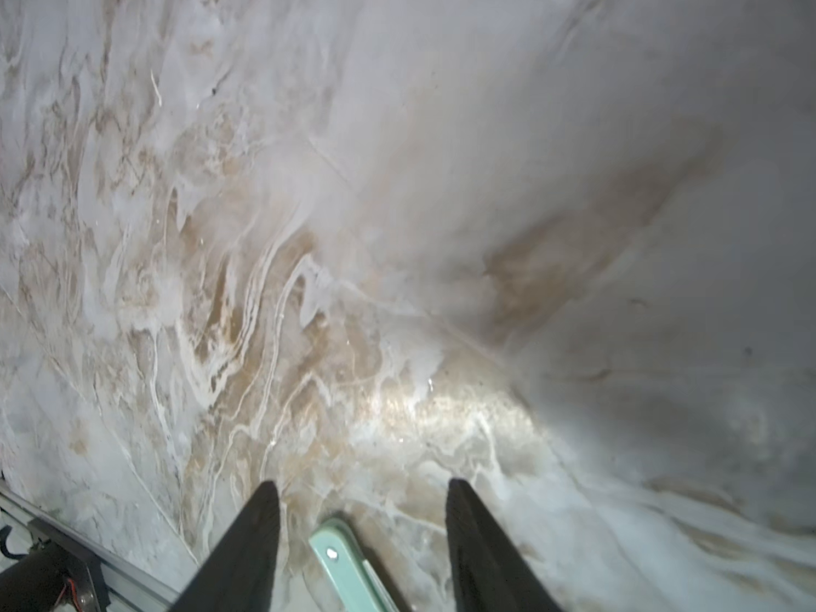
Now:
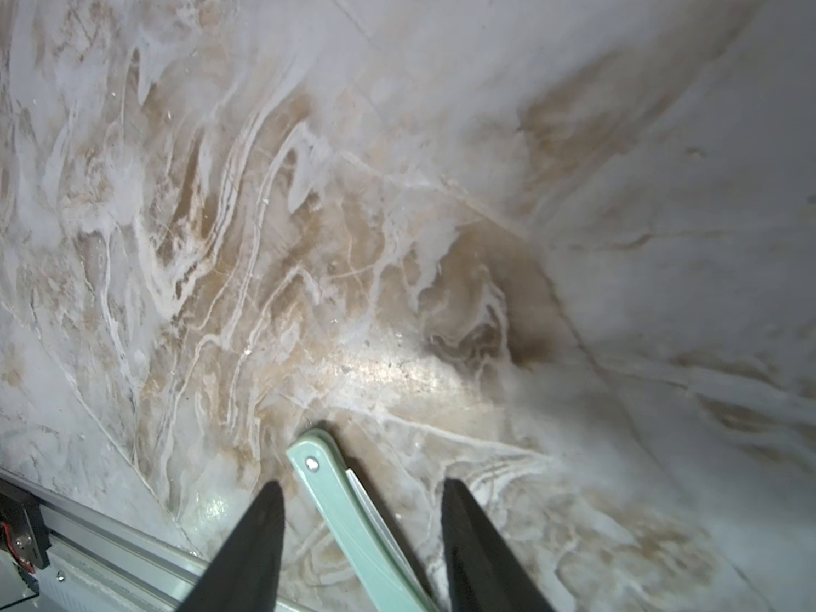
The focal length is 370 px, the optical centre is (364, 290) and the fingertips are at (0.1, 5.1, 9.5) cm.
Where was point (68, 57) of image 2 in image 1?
[122, 191]
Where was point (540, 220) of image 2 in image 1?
[512, 350]
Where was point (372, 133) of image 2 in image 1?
[365, 267]
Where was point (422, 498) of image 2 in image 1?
[434, 592]
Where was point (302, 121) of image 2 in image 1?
[308, 253]
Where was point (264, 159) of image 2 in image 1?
[278, 281]
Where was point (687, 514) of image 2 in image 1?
out of view
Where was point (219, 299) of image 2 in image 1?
[247, 395]
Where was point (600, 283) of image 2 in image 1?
[571, 409]
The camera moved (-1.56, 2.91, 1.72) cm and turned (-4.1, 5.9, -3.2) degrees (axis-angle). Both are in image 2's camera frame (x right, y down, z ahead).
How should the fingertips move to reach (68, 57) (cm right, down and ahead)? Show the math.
In image 1: (122, 191)
Lens distortion: small, but non-square pixels can throw off triangulation
Depth ≈ 18.6 cm
Right of the camera ≈ -14.9 cm
Down from the camera ≈ -10.9 cm
Offset = (right, down, depth) - fingertips = (-14.9, -10.9, 18.6) - (0.1, 5.1, 9.5) = (-15.0, -16.0, 9.1) cm
Between the fingers? no
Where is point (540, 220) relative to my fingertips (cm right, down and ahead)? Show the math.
In image 1: (512, 350)
Lens distortion: small, but non-square pixels can throw off triangulation
Depth ≈ 10.2 cm
Right of the camera = (x - centre x) × depth / focal length = (540 - 364) × 10.2 / 370 = 4.9 cm
Down from the camera = (y - centre y) × depth / focal length = (220 - 290) × 10.2 / 370 = -1.9 cm
Offset = (right, down, depth) - fingertips = (4.9, -1.9, 10.2) - (0.1, 5.1, 9.5) = (4.8, -7.0, 0.7) cm
Between the fingers? no
